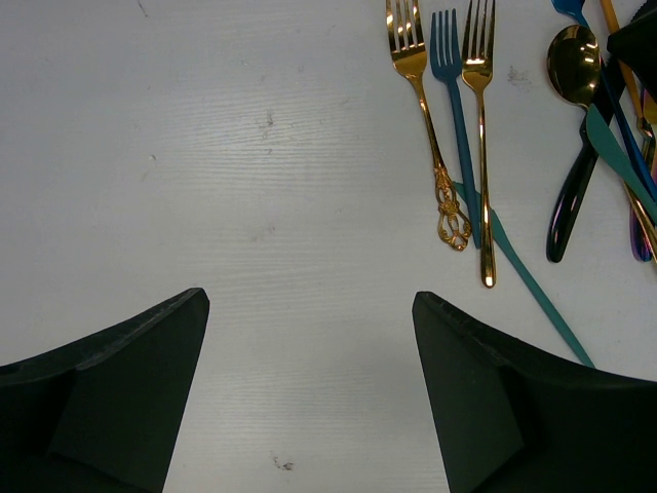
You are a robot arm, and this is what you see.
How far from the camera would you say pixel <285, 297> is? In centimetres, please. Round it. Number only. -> 32
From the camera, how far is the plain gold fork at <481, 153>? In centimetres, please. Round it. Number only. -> 31
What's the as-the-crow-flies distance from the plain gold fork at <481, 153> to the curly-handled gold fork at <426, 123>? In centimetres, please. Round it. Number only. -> 5
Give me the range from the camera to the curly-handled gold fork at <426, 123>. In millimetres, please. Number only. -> 306
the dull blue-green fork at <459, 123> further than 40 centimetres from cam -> no
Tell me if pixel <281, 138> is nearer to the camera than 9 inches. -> no
